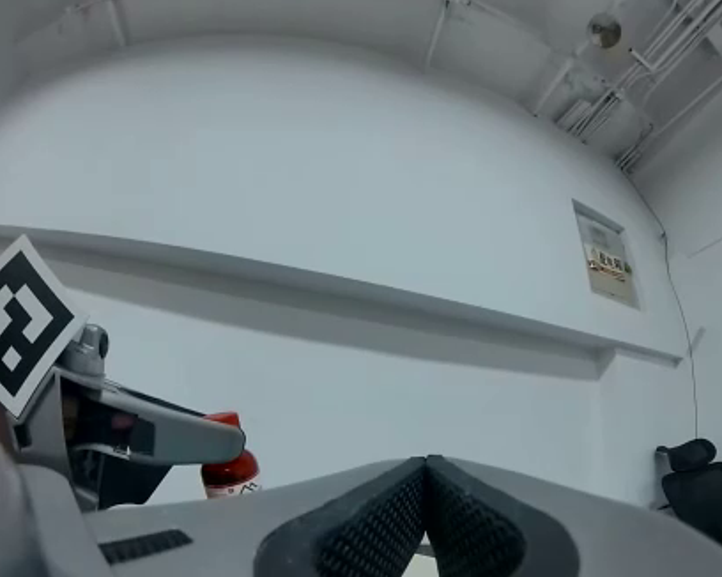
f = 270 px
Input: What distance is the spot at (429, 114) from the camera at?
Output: It's 46.6in away.
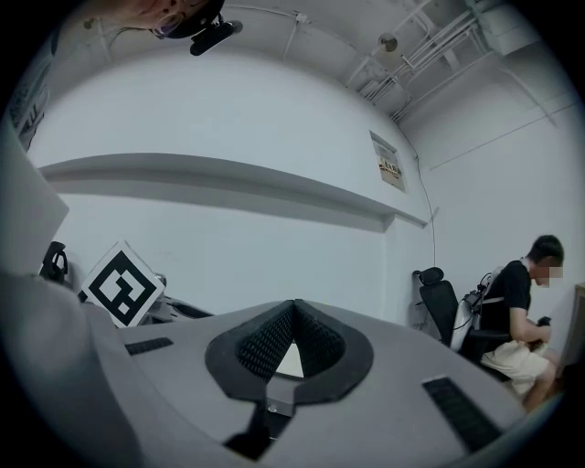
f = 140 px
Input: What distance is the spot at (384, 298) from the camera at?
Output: It's 36.4in away.
